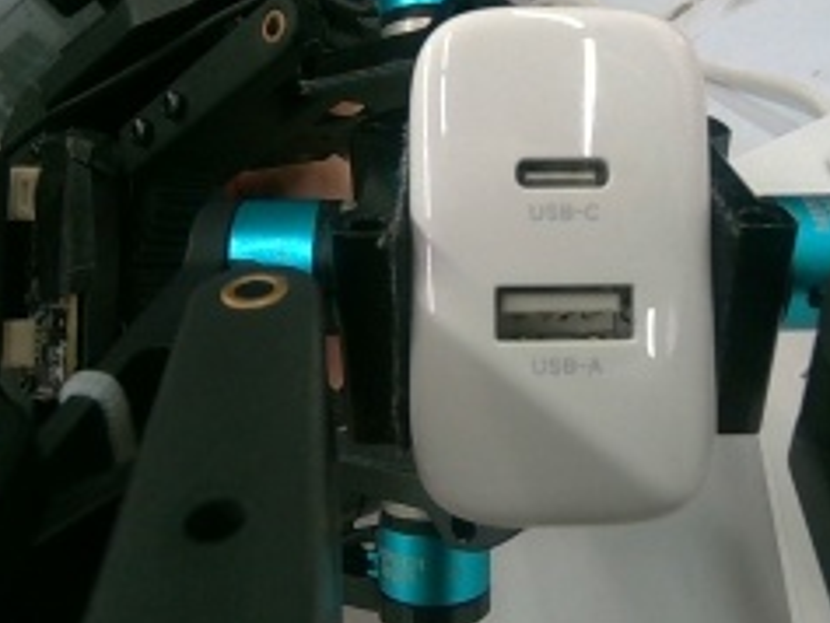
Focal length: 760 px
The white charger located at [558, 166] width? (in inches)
I'd say 1.3 inches.
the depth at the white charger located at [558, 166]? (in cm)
8.5 centimetres or so.
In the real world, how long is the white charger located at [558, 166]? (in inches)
Probably 2.2 inches.
